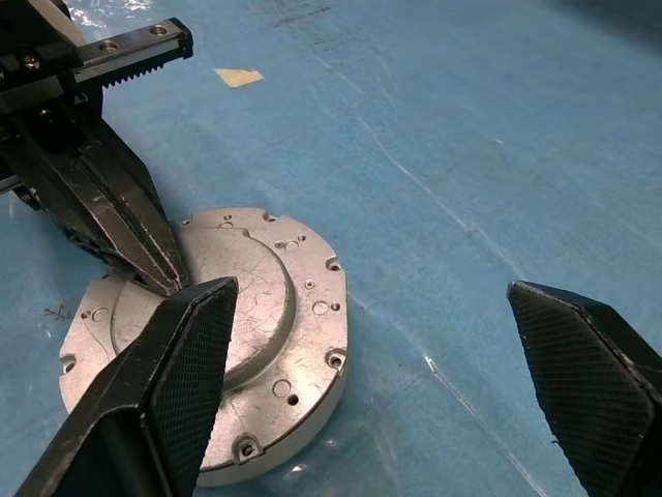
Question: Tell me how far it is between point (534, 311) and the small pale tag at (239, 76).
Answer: I'd say 28.4 cm.

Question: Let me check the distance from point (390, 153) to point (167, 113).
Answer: Estimated: 15.3 cm.

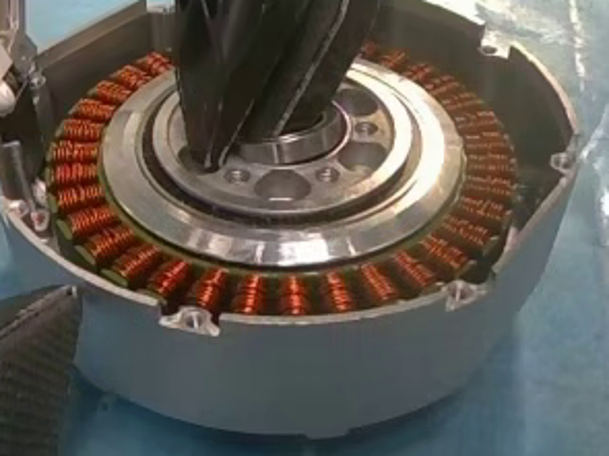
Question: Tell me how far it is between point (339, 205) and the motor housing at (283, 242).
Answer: I'd say 1.0 cm.

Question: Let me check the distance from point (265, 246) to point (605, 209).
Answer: Estimated: 9.8 cm.

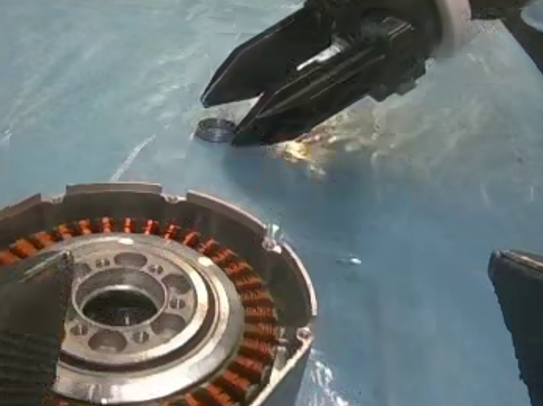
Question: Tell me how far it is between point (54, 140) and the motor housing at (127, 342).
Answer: I'd say 18.2 cm.

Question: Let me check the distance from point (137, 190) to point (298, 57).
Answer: Estimated: 14.3 cm.

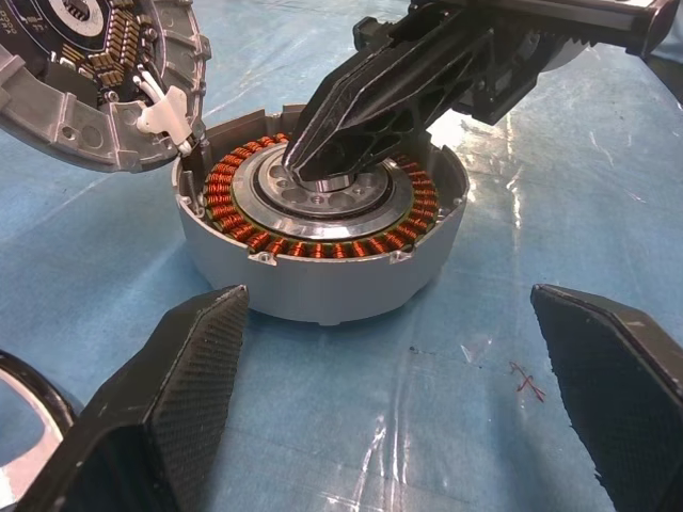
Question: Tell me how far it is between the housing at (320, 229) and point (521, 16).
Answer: I'd say 7.9 cm.

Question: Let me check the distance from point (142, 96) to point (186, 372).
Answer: Estimated: 9.1 cm.

